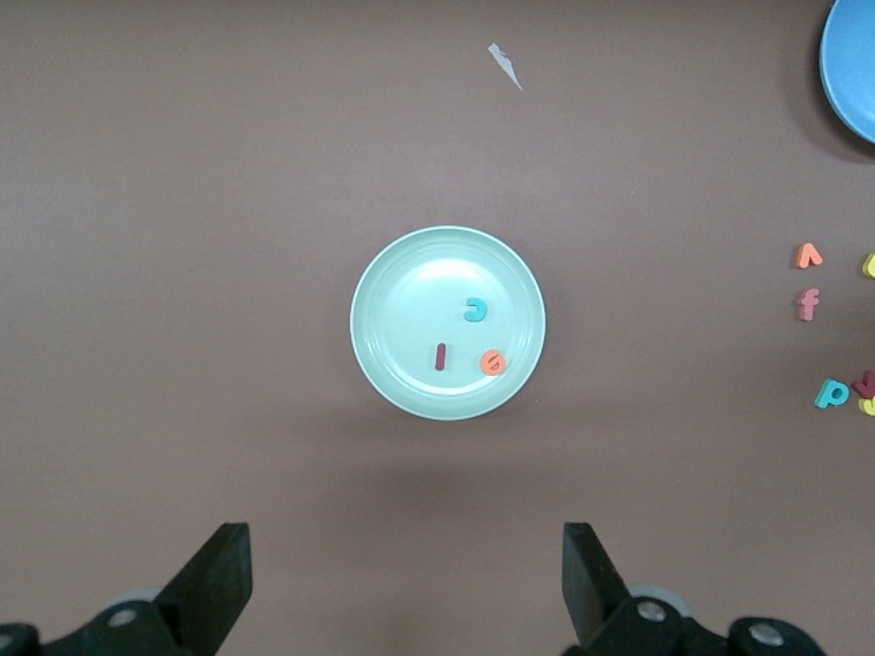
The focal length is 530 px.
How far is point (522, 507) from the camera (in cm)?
57.5
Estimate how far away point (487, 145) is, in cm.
54.4
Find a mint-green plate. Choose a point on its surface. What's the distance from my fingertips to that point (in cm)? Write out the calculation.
Where the fingertips would meet: at (408, 534), depth ≈ 16.4 cm
Mint-green plate: at (414, 290), depth ≈ 55.2 cm
Ahead = object depth − fingertip depth = 55.2 − 16.4 = 38.8 cm
Right of the fingertips ≈ -1.7 cm
Down from the fingertips ≈ -10.8 cm
Total distance = √(ahead² + right² + down²) = √(38.8² + (-1.7)² + (-10.8)²) = 40.3 cm
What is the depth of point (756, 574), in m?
0.575
